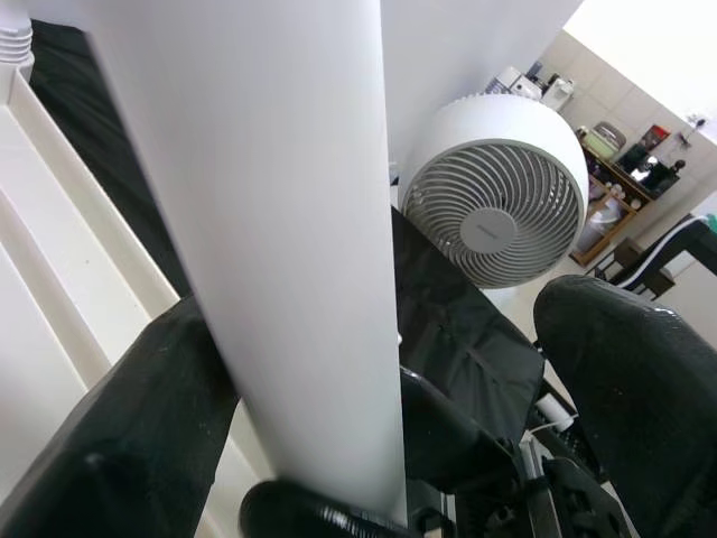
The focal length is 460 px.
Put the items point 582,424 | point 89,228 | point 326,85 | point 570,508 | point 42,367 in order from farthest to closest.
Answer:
point 89,228, point 42,367, point 570,508, point 582,424, point 326,85

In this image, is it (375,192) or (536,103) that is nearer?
(375,192)

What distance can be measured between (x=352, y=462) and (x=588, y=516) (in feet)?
0.276

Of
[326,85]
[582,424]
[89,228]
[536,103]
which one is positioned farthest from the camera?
[536,103]

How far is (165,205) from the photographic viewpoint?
61 millimetres

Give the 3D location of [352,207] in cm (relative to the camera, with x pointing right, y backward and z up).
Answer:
(-0.1, -6.4, 0.8)

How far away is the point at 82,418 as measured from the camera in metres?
0.059

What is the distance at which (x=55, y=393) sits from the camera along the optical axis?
0.201 metres

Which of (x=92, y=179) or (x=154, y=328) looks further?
(x=92, y=179)

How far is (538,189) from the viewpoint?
0.586 metres

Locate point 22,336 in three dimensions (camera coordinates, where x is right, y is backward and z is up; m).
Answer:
(-0.157, -0.211, -0.032)

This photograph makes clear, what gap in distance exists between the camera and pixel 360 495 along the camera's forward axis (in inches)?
3.50

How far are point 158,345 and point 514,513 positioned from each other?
0.117 m

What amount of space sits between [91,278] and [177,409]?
222 mm

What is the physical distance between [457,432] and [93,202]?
267 mm

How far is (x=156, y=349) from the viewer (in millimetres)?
68

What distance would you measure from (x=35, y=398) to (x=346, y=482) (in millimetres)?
177

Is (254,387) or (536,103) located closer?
(254,387)

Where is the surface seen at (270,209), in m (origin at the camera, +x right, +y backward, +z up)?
(-0.012, -0.059, 0.007)

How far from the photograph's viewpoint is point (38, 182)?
0.281 meters

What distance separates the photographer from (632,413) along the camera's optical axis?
69 mm

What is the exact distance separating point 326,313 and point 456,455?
89 millimetres

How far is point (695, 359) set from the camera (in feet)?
0.204
